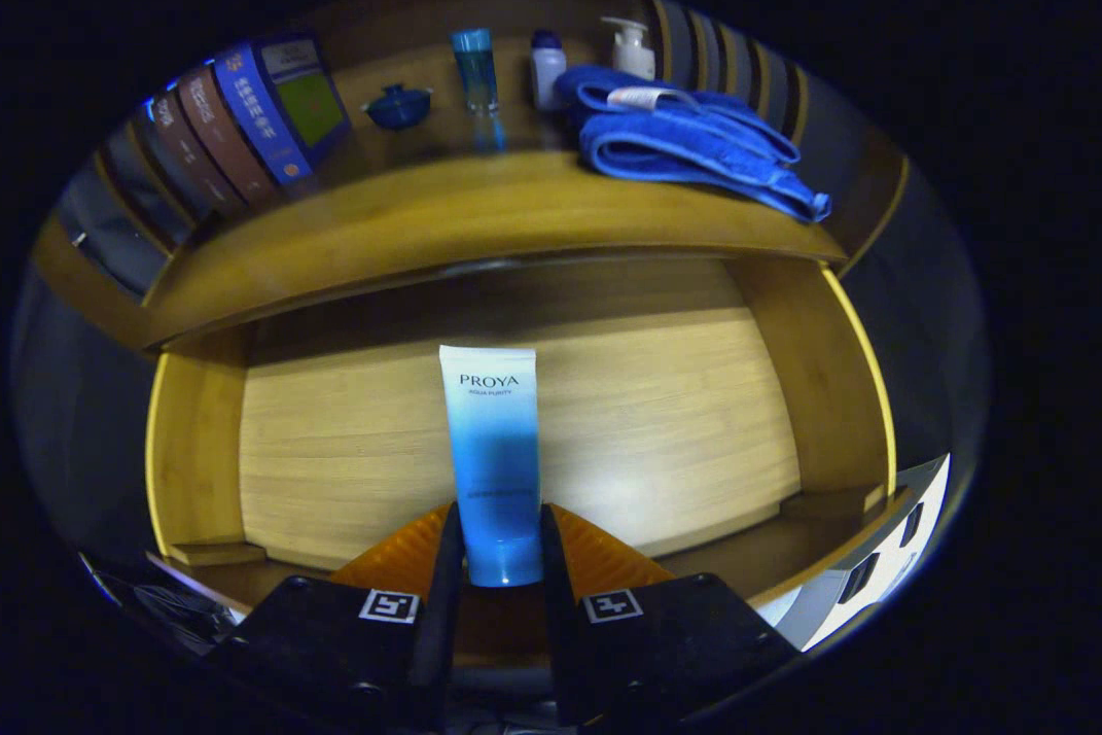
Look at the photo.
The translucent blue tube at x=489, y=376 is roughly 3.2 centimeters across.
